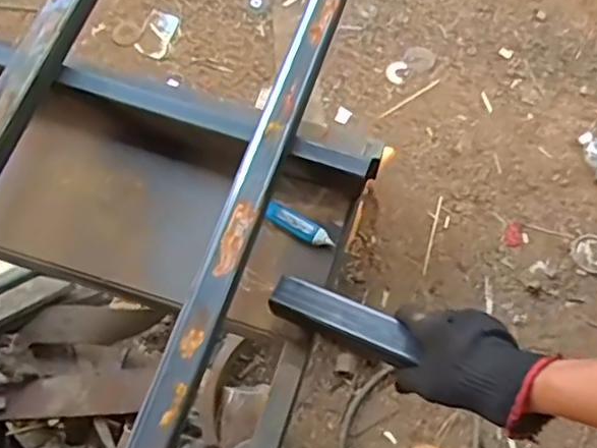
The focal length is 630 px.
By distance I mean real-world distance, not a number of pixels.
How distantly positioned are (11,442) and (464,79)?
1.437 metres

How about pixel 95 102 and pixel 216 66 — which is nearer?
pixel 95 102

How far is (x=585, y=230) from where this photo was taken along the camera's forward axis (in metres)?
1.588

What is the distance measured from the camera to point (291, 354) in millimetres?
717

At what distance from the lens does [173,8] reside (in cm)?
183.4

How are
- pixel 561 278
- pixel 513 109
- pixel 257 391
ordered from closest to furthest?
pixel 257 391, pixel 561 278, pixel 513 109

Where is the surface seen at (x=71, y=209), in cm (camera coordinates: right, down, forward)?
(-28.0, -1.8, 78.2)

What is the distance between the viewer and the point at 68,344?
1398mm

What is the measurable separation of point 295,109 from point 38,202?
334mm

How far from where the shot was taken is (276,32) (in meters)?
1.836

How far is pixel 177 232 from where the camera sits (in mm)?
798

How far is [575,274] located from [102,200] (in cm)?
120.5

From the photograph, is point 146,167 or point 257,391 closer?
point 146,167

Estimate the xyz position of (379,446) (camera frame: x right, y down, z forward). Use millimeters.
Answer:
(180, 491, 1393)

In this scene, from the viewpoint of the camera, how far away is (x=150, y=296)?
760mm

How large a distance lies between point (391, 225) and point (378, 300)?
19.5 centimetres

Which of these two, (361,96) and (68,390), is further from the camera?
(361,96)

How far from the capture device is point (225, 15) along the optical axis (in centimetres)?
184.3

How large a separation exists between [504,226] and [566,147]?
298 mm

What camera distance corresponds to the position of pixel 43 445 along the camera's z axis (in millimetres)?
1336

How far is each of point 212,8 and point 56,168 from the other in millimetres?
1197

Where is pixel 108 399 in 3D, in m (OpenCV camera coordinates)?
(-0.413, 0.381, 1.372)

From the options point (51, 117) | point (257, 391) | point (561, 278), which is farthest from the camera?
point (561, 278)
